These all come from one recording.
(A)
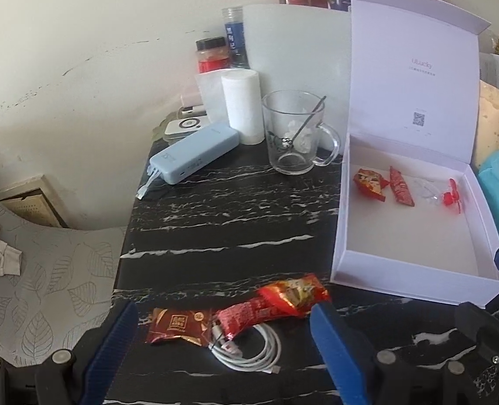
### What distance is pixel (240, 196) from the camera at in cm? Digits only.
38.4

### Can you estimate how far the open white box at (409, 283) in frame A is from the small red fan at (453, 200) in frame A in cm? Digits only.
20.1

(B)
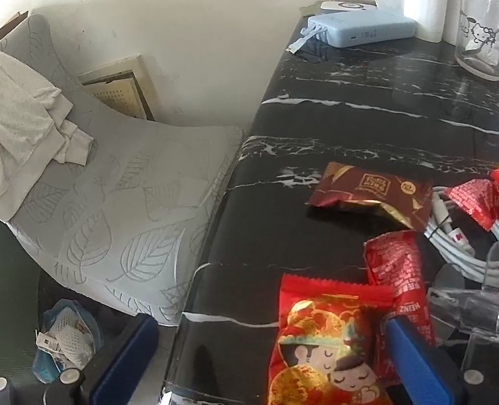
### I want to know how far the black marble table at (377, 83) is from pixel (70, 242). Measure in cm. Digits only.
60.6

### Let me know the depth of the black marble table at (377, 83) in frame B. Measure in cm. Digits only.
24.4

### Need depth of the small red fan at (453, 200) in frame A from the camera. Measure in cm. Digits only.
33.3

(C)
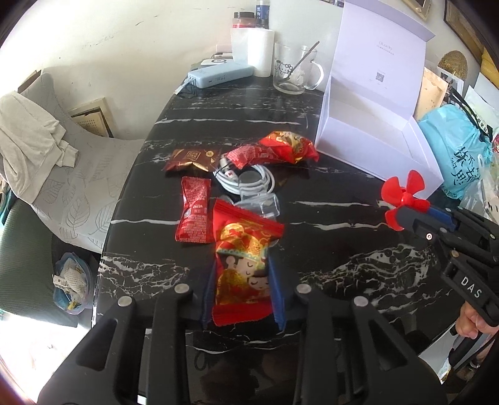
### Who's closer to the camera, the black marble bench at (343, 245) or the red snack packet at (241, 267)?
red snack packet

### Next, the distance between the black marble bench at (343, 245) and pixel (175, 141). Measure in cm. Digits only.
25.7

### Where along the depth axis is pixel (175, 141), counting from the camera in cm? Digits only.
25.9

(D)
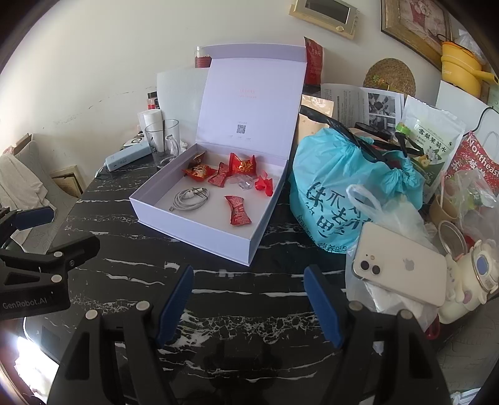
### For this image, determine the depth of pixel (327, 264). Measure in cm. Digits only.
27.6

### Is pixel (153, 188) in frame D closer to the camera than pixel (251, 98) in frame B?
yes

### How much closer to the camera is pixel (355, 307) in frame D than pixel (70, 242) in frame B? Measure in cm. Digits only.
45.6

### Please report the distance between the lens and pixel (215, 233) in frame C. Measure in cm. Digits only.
12.3

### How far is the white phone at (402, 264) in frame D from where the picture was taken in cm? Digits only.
15.5

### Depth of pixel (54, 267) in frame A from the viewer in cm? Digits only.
62.1

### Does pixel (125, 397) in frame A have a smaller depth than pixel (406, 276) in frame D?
no

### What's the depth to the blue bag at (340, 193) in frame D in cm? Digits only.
21.4

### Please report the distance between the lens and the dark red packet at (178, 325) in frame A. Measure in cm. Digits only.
23.8

